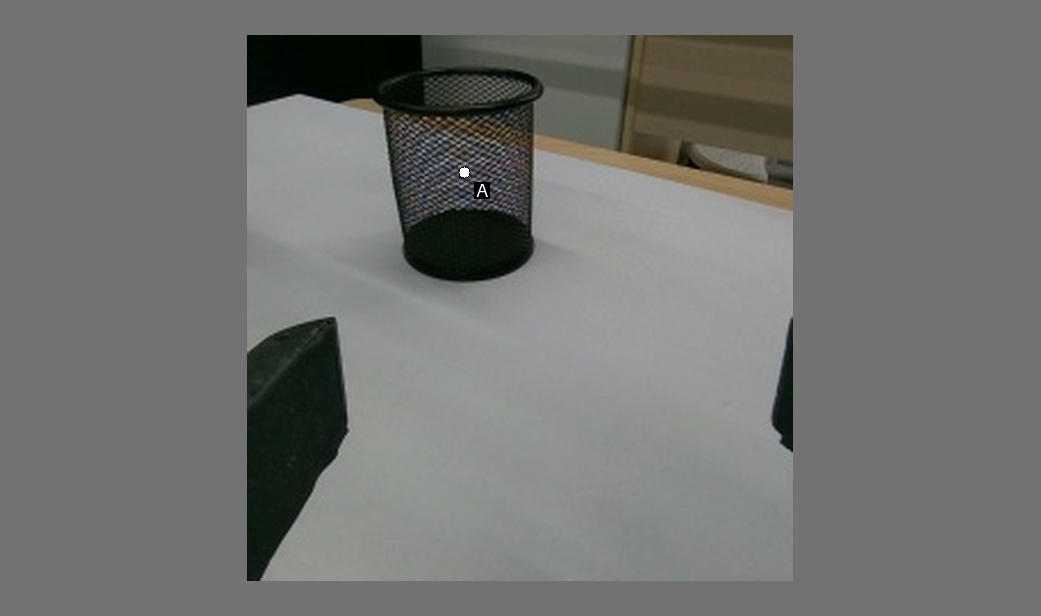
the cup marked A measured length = 0.128m.
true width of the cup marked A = 0.078m.
